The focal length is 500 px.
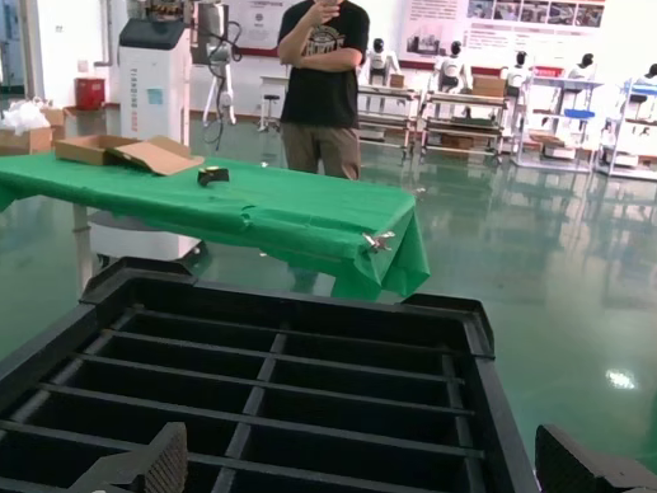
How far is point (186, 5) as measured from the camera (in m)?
2.378

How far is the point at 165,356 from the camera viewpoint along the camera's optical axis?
405mm

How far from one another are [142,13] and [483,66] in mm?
5280

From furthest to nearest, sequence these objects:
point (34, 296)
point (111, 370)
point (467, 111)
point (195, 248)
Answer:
point (467, 111) > point (195, 248) > point (34, 296) > point (111, 370)

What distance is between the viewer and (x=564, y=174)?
596.0 centimetres

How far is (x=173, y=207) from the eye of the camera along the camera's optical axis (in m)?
1.184

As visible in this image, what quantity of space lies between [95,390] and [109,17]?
8490 millimetres

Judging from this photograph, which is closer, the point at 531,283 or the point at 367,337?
the point at 367,337

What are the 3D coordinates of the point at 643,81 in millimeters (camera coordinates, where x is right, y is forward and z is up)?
(3558, 5540, 1859)

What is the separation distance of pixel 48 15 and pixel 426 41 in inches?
198.91

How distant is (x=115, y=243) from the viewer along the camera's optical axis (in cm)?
229.2

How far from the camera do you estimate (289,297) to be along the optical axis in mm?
450

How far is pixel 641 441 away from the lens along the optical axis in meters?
1.647

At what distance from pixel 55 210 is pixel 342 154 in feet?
6.679

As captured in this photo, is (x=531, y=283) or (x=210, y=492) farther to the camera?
(x=531, y=283)

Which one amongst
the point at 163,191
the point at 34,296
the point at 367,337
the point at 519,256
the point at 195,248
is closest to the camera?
the point at 367,337

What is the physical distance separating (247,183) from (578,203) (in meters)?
4.191

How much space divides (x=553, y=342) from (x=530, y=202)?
8.659 ft

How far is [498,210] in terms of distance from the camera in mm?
4241

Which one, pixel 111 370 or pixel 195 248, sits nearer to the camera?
pixel 111 370

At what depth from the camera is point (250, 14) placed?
7.049 m

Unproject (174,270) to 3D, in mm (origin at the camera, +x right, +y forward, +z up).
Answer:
(-144, 465, -22)

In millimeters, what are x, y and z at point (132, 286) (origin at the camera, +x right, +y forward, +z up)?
(-177, 449, -36)
